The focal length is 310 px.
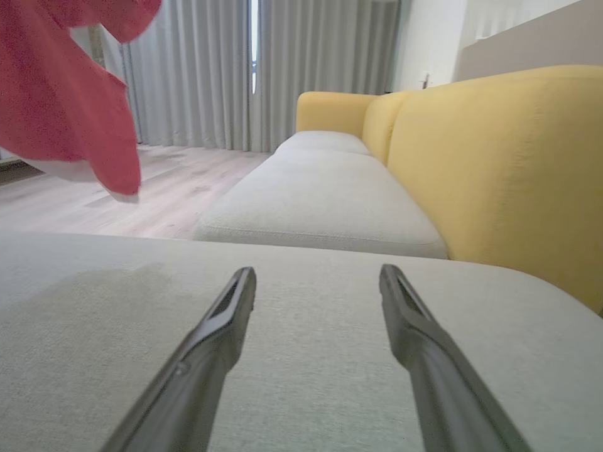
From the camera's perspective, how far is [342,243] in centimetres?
62.7

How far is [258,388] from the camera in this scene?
0.221m

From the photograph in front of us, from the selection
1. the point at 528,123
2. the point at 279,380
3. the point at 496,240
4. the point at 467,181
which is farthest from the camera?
the point at 467,181

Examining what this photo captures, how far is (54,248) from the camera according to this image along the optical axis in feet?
1.381

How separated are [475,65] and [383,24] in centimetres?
228.8

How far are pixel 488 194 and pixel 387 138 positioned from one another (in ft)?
3.742

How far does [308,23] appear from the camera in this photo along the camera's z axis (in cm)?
331.9

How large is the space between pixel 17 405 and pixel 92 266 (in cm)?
19.5

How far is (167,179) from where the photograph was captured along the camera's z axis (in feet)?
7.626

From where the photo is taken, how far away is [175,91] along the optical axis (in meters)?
3.651

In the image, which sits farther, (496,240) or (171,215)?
(171,215)

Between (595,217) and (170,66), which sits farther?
(170,66)

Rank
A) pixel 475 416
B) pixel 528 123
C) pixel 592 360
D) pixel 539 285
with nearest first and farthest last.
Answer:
pixel 475 416 < pixel 592 360 < pixel 539 285 < pixel 528 123

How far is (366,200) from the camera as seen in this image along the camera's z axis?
30.74 inches

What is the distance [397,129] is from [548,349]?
130.3cm

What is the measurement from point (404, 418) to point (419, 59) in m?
2.668

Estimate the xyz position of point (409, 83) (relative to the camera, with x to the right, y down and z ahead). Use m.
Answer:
(0.895, -1.177, 2.603)

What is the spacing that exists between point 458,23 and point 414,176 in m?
1.117

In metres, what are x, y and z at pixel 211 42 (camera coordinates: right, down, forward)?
(-0.951, -1.953, 3.457)

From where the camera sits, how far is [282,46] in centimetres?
341.3

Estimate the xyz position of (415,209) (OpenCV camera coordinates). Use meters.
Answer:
(0.293, -0.042, 0.790)

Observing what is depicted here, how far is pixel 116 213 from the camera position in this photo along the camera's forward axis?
1.633 meters

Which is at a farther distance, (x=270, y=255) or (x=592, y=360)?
(x=270, y=255)
